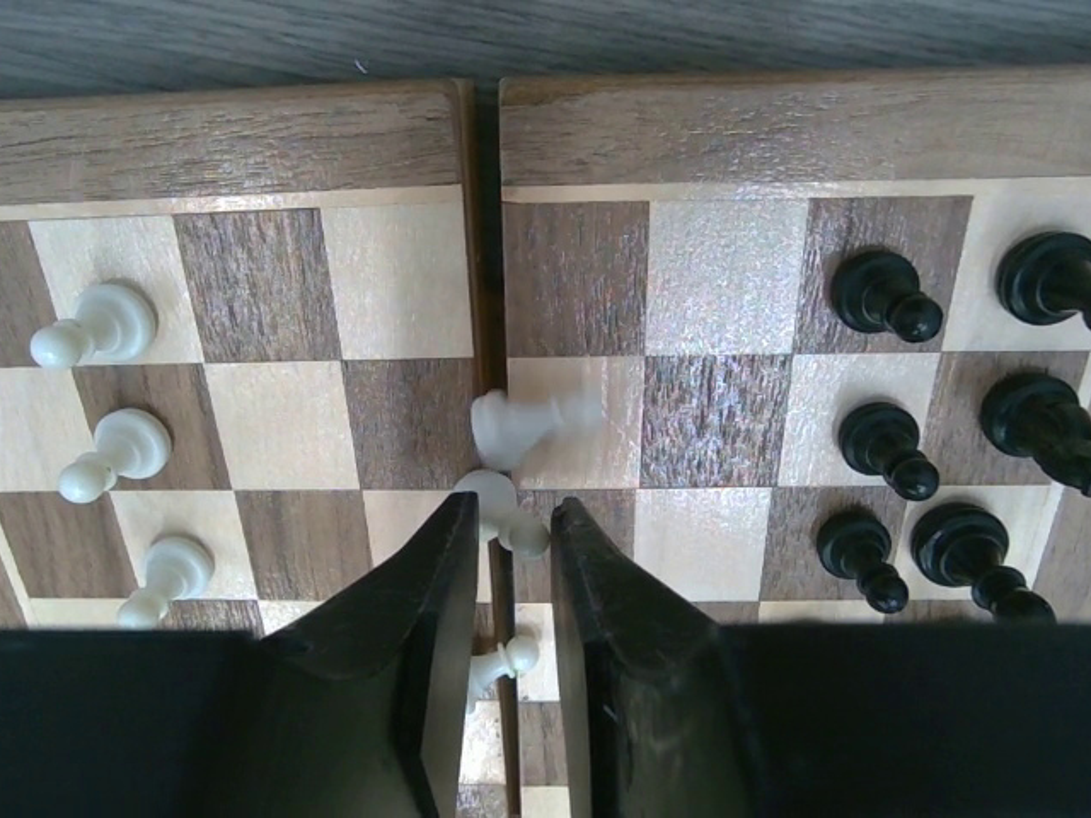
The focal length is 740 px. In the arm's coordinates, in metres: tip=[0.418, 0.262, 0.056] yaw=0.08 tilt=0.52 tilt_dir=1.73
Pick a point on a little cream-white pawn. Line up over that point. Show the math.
Little cream-white pawn: pixel (505, 524)
Where the gripper would land: (512, 483)
Gap right in the image ~ -0.002 m
Gap up in the image ~ -0.007 m
Image right, in the arm's axes = (cos(yaw), sin(yaw)) = (cos(0.08), sin(0.08)) = (0.997, 0.080)
Image up, in the arm's axes = (-sin(yaw), cos(yaw)) = (-0.080, 0.997)
Move = gap right * image right + gap up * image up = -0.002 * (0.997, 0.080) + (-0.007) * (-0.080, 0.997) = (-0.001, -0.007) m
Goal = tip + move = (0.418, 0.262) + (-0.001, -0.007) = (0.417, 0.255) m
Distance to move = sqrt((-0.001)**2 + (-0.007)**2) = 0.007 m
Lined up before the move (within 0.02 m)? 0.007 < 0.02, so yes
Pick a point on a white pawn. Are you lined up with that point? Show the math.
White pawn: pixel (109, 331)
Where the gripper would land: (512, 483)
Gap right in the image ~ -0.077 m
Gap up in the image ~ 0.035 m
Image right, in the arm's axes = (cos(yaw), sin(yaw)) = (cos(0.08), sin(0.08)) = (0.997, 0.080)
Image up, in the arm's axes = (-sin(yaw), cos(yaw)) = (-0.080, 0.997)
Move = gap right * image right + gap up * image up = -0.077 * (0.997, 0.080) + 0.035 * (-0.080, 0.997) = (-0.080, 0.029) m
Goal = tip + move = (0.418, 0.262) + (-0.080, 0.029) = (0.338, 0.291) m
Distance to move = sqrt((-0.080)**2 + 0.029**2) = 0.085 m
Lined up (within 0.02 m)? 0.085 >= 0.02, so no
